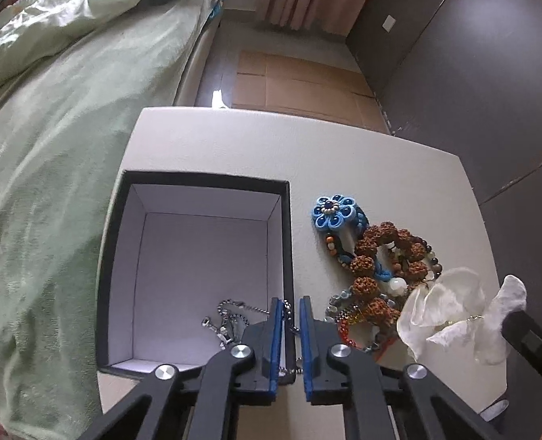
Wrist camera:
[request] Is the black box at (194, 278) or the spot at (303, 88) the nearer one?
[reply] The black box at (194, 278)
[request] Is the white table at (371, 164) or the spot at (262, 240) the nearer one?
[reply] The spot at (262, 240)
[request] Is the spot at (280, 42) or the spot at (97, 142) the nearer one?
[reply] The spot at (97, 142)
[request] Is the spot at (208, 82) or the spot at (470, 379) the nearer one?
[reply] The spot at (470, 379)
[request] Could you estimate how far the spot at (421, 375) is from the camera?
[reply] 0.056 meters
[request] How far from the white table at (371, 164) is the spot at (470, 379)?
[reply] 0.270 meters
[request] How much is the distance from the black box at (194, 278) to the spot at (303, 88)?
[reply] 1.056 meters
